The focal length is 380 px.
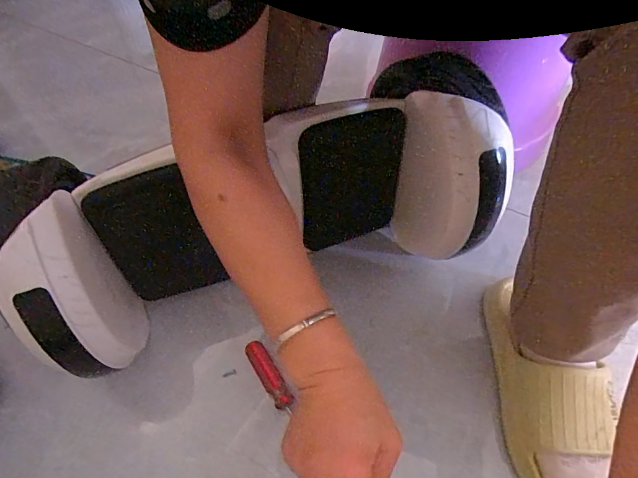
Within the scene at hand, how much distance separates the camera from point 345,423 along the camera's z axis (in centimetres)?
27.5

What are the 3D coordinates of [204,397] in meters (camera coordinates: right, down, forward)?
(-0.139, 0.193, 0.453)

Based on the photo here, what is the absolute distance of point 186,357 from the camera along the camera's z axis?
1.563 feet

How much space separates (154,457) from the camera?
412 mm

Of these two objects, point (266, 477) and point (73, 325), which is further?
point (266, 477)

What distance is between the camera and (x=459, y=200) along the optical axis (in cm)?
41.3

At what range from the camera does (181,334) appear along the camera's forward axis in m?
0.487

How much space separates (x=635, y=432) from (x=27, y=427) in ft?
1.841

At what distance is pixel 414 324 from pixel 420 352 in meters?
0.036

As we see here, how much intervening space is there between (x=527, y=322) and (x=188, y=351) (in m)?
0.384

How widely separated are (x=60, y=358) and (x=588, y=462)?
49.6 cm

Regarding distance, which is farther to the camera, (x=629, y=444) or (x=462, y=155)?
(x=462, y=155)

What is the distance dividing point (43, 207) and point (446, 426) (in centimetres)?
47.6

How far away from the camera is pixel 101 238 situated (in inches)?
15.65

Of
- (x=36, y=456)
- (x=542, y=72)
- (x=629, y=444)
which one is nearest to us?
(x=629, y=444)

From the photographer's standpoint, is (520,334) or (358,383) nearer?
(358,383)

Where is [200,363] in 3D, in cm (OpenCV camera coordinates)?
(-15.1, 15.8, 47.3)

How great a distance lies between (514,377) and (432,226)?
183 mm

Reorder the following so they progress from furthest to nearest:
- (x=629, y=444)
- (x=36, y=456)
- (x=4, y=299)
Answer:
(x=36, y=456)
(x=4, y=299)
(x=629, y=444)

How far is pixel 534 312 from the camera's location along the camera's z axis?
1.283 ft

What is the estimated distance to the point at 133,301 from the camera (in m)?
0.456

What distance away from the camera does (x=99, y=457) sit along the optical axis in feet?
1.329

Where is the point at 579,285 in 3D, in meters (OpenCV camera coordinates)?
(0.211, 0.038, 0.341)
